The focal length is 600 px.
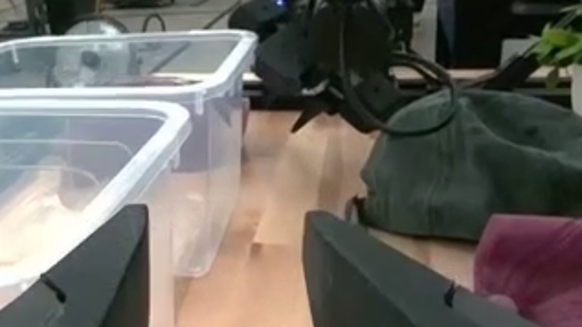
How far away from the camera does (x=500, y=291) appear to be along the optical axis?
35.9 centimetres

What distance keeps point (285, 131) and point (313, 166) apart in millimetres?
92

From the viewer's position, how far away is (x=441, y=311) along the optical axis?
0.073 m

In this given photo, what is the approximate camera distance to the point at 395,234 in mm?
491

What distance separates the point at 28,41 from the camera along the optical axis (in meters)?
0.524

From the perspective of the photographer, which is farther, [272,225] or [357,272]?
[272,225]

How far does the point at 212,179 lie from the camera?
409 millimetres

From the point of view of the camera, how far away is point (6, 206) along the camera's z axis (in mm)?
407

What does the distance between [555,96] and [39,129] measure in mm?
571

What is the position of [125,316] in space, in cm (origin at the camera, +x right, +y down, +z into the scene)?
(-2.1, 2.0, 7.6)

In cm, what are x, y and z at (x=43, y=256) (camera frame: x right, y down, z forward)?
(-8.7, 3.3, 20.0)

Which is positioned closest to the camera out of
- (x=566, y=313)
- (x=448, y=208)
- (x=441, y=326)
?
(x=441, y=326)

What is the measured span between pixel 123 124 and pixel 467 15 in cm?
83.6

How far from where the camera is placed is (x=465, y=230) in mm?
469

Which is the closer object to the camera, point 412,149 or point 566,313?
point 566,313

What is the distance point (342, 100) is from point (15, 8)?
166.21 inches

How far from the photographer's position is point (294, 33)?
0.535 metres

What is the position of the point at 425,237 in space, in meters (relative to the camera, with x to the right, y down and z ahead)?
(0.099, 0.056, 0.486)

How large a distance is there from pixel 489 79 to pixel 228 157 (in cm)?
40.2

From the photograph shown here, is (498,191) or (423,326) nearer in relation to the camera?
(423,326)

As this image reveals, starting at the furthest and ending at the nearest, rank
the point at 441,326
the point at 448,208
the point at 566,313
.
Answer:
the point at 448,208 > the point at 566,313 > the point at 441,326

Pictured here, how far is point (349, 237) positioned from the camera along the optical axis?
0.095 m

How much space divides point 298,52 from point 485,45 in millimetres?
613
